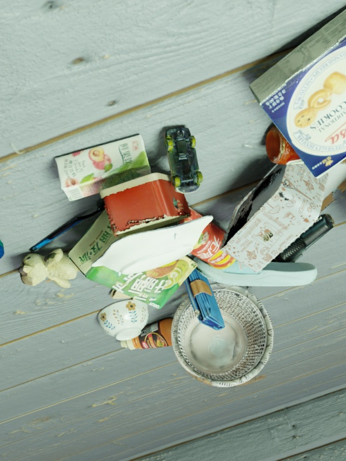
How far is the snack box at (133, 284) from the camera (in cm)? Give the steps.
Edges: (81, 238), (176, 289)
Physical size across the line of sight ≈ 18.7 cm
Size in pixels = √((176 - 81)² + (289 - 238)²) = 108 px
Focal length ≈ 590 px
Depth = focal length · physical size / size in pixels = 590 · 18.7 / 108 = 102.2 cm
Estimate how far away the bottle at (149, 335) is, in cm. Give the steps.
Edges: (120, 341), (171, 335)
Physical size across the line of sight ≈ 12.4 cm
Size in pixels = √((171 - 120)² + (341 - 335)²) = 51 px
Depth = focal length · physical size / size in pixels = 590 · 12.4 / 51 = 143.5 cm
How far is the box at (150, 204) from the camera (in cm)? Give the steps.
Edges: (108, 220), (184, 195)
Physical size across the line of sight ≈ 11.4 cm
Size in pixels = √((184 - 108)² + (220 - 195)²) = 80 px
Depth = focal length · physical size / size in pixels = 590 · 11.4 / 80 = 84.1 cm
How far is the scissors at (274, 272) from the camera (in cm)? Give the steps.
Edges: (240, 275), (309, 275)
Physical size across the line of sight ≈ 15.8 cm
Size in pixels = 309 - 240 = 69 px
Depth = focal length · physical size / size in pixels = 590 · 15.8 / 69 = 135.1 cm
